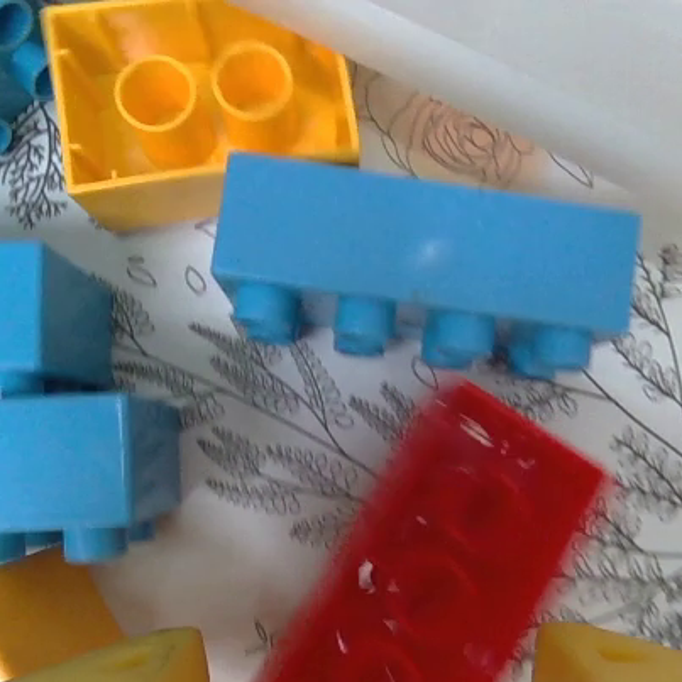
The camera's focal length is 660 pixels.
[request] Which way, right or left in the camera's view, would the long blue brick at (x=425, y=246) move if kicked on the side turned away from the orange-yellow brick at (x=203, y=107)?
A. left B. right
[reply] A
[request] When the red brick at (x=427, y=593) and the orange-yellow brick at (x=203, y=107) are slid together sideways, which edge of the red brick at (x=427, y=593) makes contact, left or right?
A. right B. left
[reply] B
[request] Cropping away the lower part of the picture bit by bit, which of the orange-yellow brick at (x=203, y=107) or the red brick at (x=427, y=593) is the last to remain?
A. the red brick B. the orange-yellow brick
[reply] B
